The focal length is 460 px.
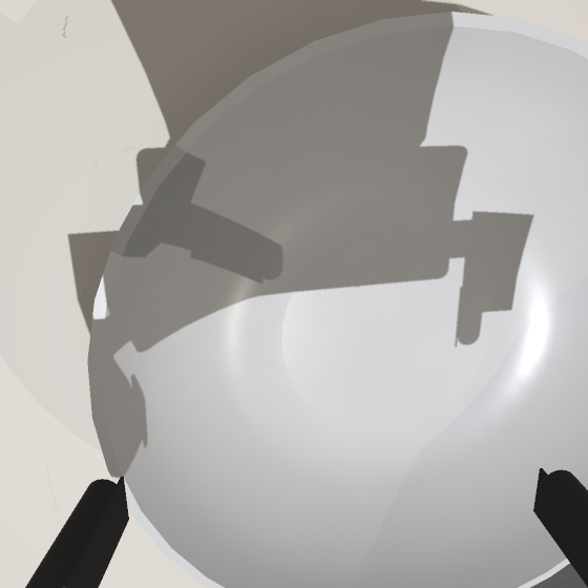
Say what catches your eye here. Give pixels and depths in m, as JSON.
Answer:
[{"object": "bowl", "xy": [359, 314], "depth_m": 0.168}]

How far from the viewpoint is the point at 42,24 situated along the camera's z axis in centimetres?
13.4

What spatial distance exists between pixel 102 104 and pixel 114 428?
97 millimetres

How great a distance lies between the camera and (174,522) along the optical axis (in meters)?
0.144

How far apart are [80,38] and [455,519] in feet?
0.691

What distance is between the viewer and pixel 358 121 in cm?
13.4

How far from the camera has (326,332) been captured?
0.553ft

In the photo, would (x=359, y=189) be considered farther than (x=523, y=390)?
No

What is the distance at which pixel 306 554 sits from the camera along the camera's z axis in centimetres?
16.8

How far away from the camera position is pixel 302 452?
0.179m

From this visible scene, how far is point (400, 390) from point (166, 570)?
124mm

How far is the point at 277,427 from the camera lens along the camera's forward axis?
17.5 cm

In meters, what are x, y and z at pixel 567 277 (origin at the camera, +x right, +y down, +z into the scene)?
(0.099, -0.006, 0.167)

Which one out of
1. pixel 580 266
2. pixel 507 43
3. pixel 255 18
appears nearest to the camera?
pixel 507 43

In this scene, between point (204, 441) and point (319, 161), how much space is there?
100 millimetres

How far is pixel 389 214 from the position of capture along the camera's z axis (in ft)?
0.522

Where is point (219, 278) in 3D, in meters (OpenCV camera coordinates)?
(-0.024, -0.005, 0.149)

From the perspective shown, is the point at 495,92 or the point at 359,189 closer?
the point at 495,92
